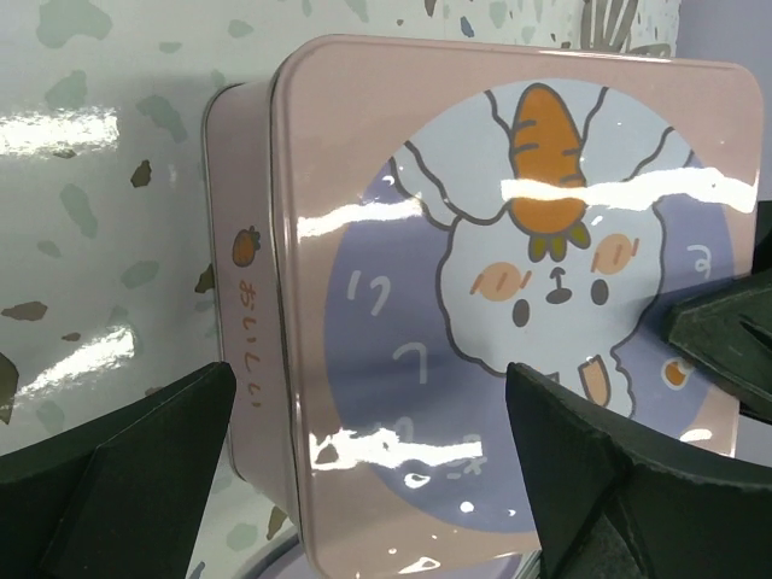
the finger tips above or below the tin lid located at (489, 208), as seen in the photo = below
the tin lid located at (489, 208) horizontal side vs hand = right
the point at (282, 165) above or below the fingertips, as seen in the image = above
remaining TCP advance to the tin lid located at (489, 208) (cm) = 3.8
